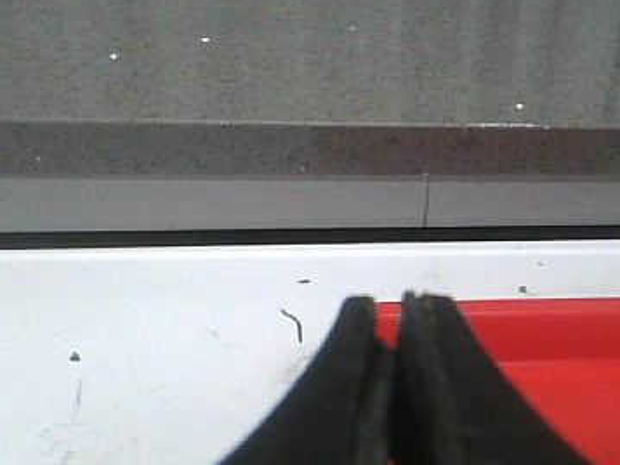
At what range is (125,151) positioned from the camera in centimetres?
58.0

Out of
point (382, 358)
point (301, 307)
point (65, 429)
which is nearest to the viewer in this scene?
point (382, 358)

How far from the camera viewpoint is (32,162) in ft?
1.92

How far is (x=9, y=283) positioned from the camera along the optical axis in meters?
0.58

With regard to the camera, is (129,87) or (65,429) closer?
(65,429)

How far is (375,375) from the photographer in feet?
0.34

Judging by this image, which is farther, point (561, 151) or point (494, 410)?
point (561, 151)

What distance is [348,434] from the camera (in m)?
0.08

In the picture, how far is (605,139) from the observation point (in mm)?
579

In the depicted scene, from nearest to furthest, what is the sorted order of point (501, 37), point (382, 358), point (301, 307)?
point (382, 358) < point (301, 307) < point (501, 37)

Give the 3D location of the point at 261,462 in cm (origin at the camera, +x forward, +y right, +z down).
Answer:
(7.9, -0.4, 2.0)

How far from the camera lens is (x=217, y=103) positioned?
1.962 ft

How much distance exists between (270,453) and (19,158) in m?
0.54

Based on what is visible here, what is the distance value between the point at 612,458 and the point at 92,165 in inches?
14.61

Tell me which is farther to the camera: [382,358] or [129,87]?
[129,87]

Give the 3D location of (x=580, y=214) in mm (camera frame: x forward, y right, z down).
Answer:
(616, 200, -13)

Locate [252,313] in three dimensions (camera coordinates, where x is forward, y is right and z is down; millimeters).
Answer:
(557, -36, 51)

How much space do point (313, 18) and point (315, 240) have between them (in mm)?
241

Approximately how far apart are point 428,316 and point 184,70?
562 mm

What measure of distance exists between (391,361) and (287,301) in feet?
1.49

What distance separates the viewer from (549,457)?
0.08 metres

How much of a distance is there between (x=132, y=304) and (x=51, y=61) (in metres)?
0.21

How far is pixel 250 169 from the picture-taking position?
59.0 centimetres
